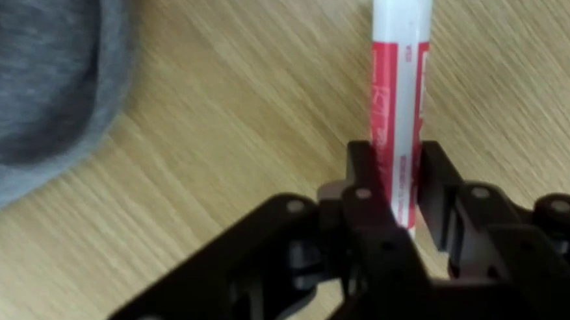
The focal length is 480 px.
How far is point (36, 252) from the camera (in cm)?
19.7
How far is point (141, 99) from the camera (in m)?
0.183
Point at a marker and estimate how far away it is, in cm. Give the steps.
Pixel: (402, 81)
Opposite edges: (372, 104), (420, 107)
Size in pixels = sqrt((420 - 372)^2 + (107 - 104)^2) = 48 px
True size: about 1.6 cm
Distance from the camera = focal length * true size / size in pixels = 480 * 1.6 / 48 = 16.0 cm
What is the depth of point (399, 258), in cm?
9.5
